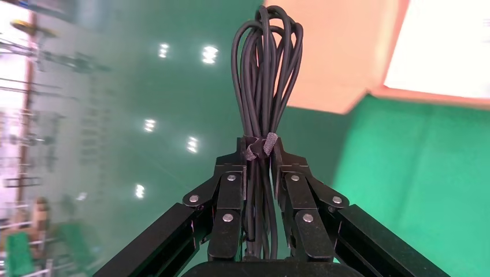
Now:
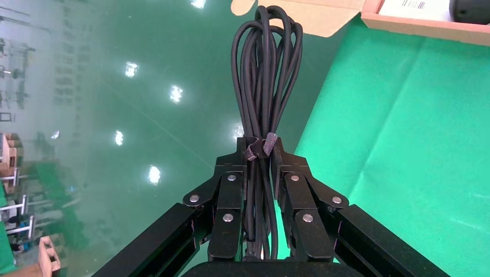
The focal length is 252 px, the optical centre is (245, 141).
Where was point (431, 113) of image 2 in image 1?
[456, 177]
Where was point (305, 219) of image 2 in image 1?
on the gripper
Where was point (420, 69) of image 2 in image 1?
[435, 136]
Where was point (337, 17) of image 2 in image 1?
[347, 93]
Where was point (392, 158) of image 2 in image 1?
[423, 223]
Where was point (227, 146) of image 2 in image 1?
hidden
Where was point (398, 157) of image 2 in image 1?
[431, 222]
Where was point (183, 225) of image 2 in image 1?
on the gripper
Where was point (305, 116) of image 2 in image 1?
[329, 182]
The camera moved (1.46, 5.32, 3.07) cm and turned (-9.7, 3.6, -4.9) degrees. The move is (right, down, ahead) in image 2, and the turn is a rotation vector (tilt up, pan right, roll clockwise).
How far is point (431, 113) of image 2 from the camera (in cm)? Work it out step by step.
Match in image 1: (456, 177)
Lens distortion: small
With the camera's turn undone = (456, 177) rotated by (9.7, -3.6, 4.9) degrees = (426, 150)
Shift in y = 150 − 113 = 37 px
Pixels from centre = 150 − 141 = 9 px
Depth = (focal length × move down − pixels from centre × move ahead) / shift = (252 × 5.32 − 9 × 3.07) / 37 = (1340.64 − 27.63) / 37 = 1313.01 / 37 = 35.5 cm
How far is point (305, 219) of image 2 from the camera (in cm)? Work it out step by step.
Match in image 1: it moves with the camera, so can't triangulate
Estimated depth ≈ 9.4 cm
